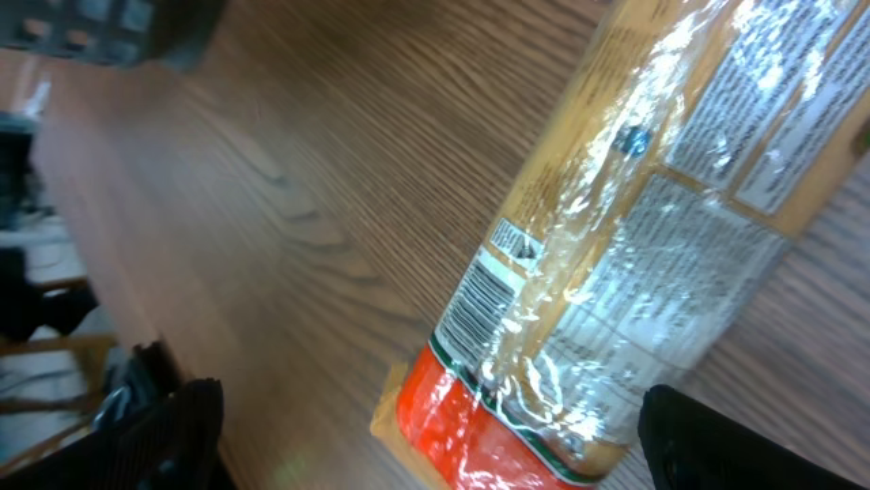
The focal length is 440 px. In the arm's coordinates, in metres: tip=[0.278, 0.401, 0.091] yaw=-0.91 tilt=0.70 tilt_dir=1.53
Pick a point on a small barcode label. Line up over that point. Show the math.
Small barcode label: pixel (511, 240)
Going straight down, the gripper lands at: (537, 345)
Gap right in the picture: about -0.011 m
Gap up in the picture: about 0.036 m
Picture right, in the arm's axes = (cos(yaw), sin(yaw)) = (cos(-0.91), sin(-0.91)) = (0.614, -0.790)
Picture up, in the arm's axes = (-sin(yaw), cos(yaw)) = (0.790, 0.614)
Move = gap right * picture right + gap up * picture up = -0.011 * (0.614, -0.790) + 0.036 * (0.790, 0.614) = (0.022, 0.031) m
New position = tip + move = (0.278, 0.401) + (0.022, 0.031) = (0.300, 0.432) m
Distance to move = sqrt(0.022^2 + 0.031^2) = 0.038 m
Lined up before moving (within 0.02 m)? 0.038 >= 0.02, so no
